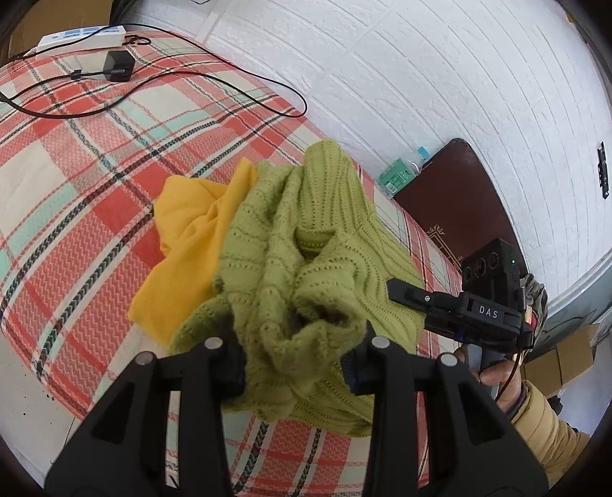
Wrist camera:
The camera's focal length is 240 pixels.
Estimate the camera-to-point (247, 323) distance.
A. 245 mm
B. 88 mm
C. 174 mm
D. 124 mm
B.
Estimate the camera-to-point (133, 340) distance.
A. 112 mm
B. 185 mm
A.
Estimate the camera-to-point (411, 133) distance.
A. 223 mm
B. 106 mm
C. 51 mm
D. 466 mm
D.
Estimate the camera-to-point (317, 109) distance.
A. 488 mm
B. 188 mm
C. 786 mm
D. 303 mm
A.
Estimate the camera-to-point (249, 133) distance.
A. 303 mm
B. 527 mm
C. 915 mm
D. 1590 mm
A.
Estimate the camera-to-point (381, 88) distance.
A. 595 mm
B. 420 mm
B.
